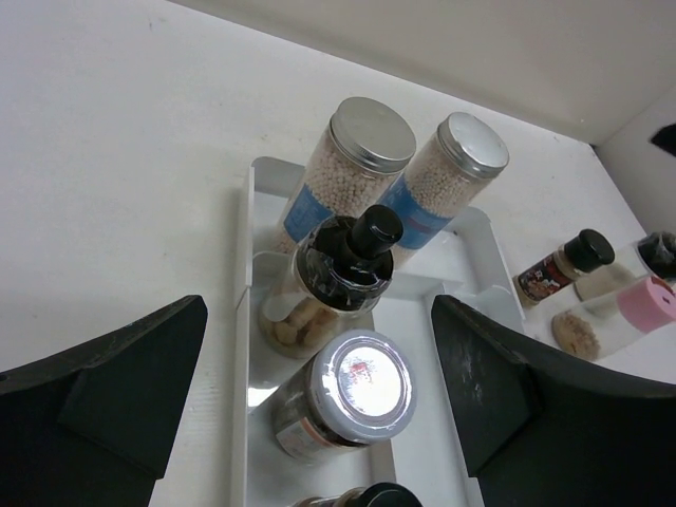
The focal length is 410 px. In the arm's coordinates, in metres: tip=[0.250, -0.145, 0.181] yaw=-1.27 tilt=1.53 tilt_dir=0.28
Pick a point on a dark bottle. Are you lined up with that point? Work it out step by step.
Dark bottle: pixel (336, 277)
Spot straight below the gripper: (218, 424)
Offset right in the picture ≈ 0.034 m
Offset up in the picture ≈ 0.056 m
Picture right, in the arm's axes = (cos(yaw), sin(yaw)) = (cos(-1.27), sin(-1.27)) = (0.296, -0.955)
Picture up, in the arm's axes = (-sin(yaw), cos(yaw)) = (0.955, 0.296)
Move = offset right × picture right + offset up × picture up = 0.034 × (0.296, -0.955) + 0.056 × (0.955, 0.296) = (0.064, -0.016) m
Goal = tip + move = (0.250, -0.145) + (0.064, -0.016) = (0.314, -0.161) m
Distance to move = √(0.064² + (-0.016)²) = 0.066 m
Lined up (within 0.02 m)? 0.066 ≥ 0.02, so no
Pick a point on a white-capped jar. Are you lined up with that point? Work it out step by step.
White-capped jar: pixel (364, 148)
Spot straight below the gripper: (218, 424)
Offset right in the picture ≈ 0.036 m
Offset up in the picture ≈ 0.125 m
Picture right, in the arm's axes = (cos(yaw), sin(yaw)) = (cos(-1.27), sin(-1.27)) = (0.296, -0.955)
Picture up, in the arm's axes = (-sin(yaw), cos(yaw)) = (0.955, 0.296)
Move = offset right × picture right + offset up × picture up = 0.036 × (0.296, -0.955) + 0.125 × (0.955, 0.296) = (0.130, 0.003) m
Goal = tip + move = (0.250, -0.145) + (0.130, 0.003) = (0.380, -0.142) m
Distance to move = √(0.130² + 0.003²) = 0.130 m
Lined up (within 0.02 m)? 0.130 ≥ 0.02, so no
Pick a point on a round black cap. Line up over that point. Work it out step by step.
Round black cap: pixel (589, 252)
Spot straight below the gripper: (218, 424)
Offset right in the picture ≈ 0.303 m
Offset up in the picture ≈ 0.159 m
Picture right, in the arm's axes = (cos(yaw), sin(yaw)) = (cos(-1.27), sin(-1.27)) = (0.296, -0.955)
Picture up, in the arm's axes = (-sin(yaw), cos(yaw)) = (0.955, 0.296)
Move = offset right × picture right + offset up × picture up = 0.303 × (0.296, -0.955) + 0.159 × (0.955, 0.296) = (0.242, -0.242) m
Goal = tip + move = (0.250, -0.145) + (0.242, -0.242) = (0.492, -0.387) m
Distance to move = √(0.242² + (-0.242)²) = 0.342 m
Lined up to begin with (within 0.02 m)? 0.342 ≥ 0.02, so no
